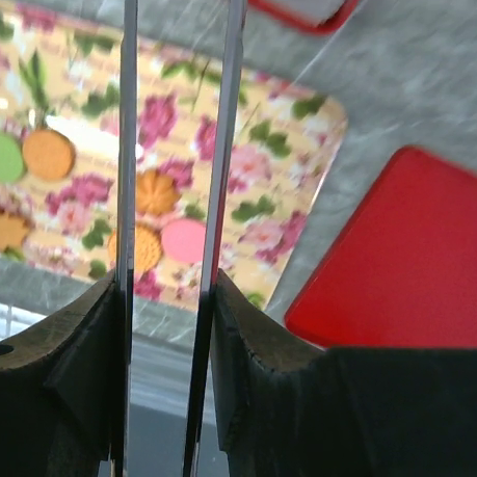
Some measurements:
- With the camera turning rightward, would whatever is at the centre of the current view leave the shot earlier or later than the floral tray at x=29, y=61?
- Later
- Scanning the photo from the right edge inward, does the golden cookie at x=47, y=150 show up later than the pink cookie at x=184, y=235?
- Yes
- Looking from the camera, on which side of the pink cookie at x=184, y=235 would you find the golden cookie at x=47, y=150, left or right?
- Left
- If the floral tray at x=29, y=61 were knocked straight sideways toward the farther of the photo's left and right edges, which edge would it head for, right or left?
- Right
